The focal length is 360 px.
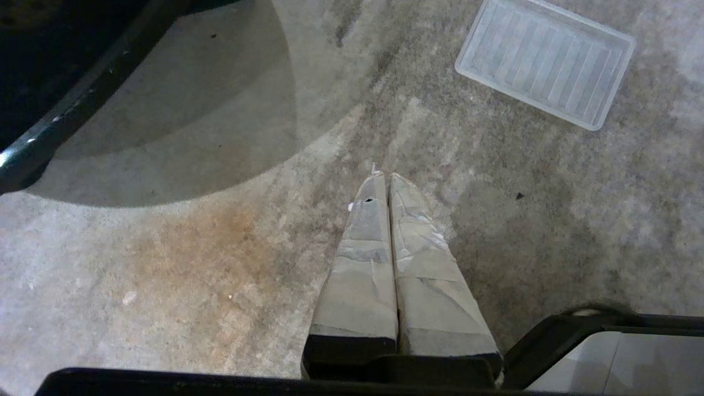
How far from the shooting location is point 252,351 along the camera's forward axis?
0.596 metres

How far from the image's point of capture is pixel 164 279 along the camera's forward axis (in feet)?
2.010

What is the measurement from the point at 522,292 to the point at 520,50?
0.421 metres

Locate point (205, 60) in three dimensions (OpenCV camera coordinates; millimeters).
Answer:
(-266, -262, 646)

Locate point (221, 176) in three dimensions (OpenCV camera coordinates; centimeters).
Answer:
(-22.7, -4.8, 62.4)

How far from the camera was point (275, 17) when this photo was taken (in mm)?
649

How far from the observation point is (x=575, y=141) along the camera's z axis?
0.610 metres

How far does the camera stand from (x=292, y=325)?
1.959 feet

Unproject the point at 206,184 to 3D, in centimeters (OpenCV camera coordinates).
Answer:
(-25.4, -3.4, 62.4)

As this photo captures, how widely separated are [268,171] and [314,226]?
127mm

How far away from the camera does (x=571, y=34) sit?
24.63 inches

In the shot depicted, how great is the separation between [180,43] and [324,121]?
308 mm

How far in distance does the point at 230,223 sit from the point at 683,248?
76.4cm

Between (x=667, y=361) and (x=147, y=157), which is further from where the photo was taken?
(x=147, y=157)

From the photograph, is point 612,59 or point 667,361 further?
point 612,59

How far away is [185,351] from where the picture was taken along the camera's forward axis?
600 millimetres

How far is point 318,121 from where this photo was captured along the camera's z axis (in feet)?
2.058

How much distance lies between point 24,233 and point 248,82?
1.569 feet

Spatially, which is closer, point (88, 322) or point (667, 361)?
point (667, 361)

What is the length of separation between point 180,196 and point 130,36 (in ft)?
1.572

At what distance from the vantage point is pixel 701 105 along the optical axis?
609 millimetres
